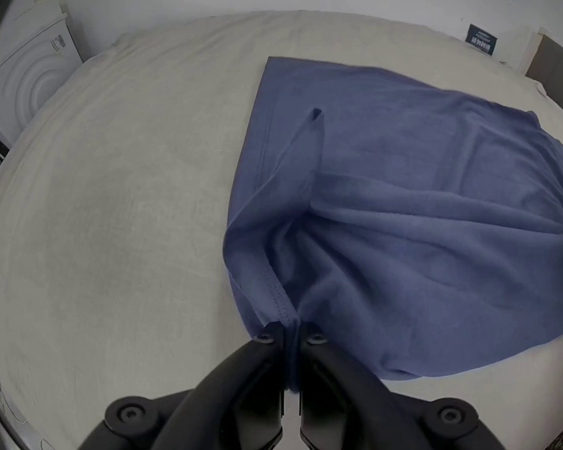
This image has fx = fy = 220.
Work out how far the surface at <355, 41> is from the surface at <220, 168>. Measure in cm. 37.9
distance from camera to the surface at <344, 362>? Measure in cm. 6.9
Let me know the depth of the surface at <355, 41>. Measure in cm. 30.8
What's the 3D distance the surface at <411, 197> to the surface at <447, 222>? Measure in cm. 3.3
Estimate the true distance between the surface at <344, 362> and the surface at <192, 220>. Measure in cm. 12.8
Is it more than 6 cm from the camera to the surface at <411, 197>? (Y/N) Y
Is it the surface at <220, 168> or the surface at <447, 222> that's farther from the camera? surface at <220, 168>
